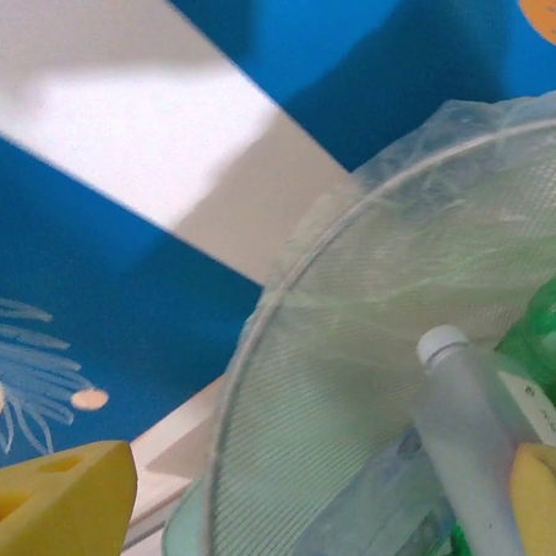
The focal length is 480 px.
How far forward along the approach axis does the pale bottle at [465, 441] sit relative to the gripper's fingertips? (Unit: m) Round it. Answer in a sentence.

Depth-wise, along the approach, the pale bottle at [465, 441] lies in front of the fingers by 0.10 meters.

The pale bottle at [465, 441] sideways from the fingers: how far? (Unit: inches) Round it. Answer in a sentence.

Seen from the wrist camera, the pale bottle at [465, 441] is offset from the fingertips by 3 inches right.

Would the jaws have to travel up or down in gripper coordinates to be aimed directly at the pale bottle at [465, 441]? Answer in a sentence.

To aim directly at the pale bottle at [465, 441], the end effector must shift, in its own frame, down.

